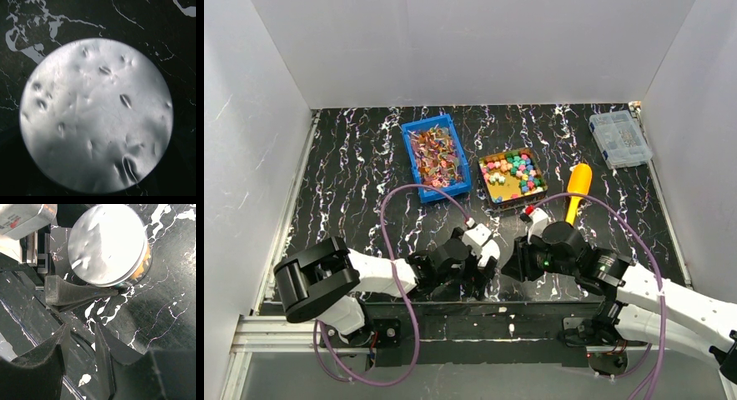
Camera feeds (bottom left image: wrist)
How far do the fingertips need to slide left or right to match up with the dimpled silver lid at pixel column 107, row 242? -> right by 2.6cm
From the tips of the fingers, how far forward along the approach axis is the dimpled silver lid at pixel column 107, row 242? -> about 7.9cm
